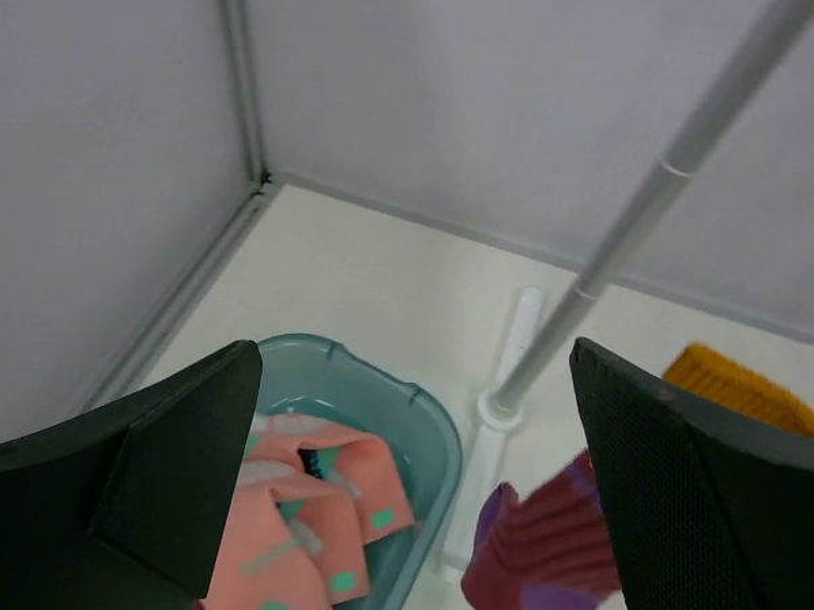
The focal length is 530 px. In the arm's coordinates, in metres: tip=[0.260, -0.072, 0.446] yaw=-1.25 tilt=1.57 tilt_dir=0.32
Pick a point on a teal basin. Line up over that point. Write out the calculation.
Teal basin: at (398, 395)
Going straight down, the gripper lands at: (349, 608)
Error right in the image ≈ 0.032 m
Error up in the image ≈ 0.176 m
Image right, in the arm's axes = (cos(yaw), sin(yaw)) = (cos(-1.25), sin(-1.25)) = (0.315, -0.949)
Image up, in the arm's axes = (-sin(yaw), cos(yaw)) = (0.949, 0.315)
Move = error right · image right + error up · image up = 0.032 · (0.315, -0.949) + 0.176 · (0.949, 0.315) = (0.177, 0.025) m
Target = tip + move = (0.260, -0.072) + (0.177, 0.025) = (0.437, -0.047) m
Distance to move = √(0.177² + 0.025²) = 0.179 m
Lined up to begin with (within 0.02 m)? 0.179 ≥ 0.02, so no
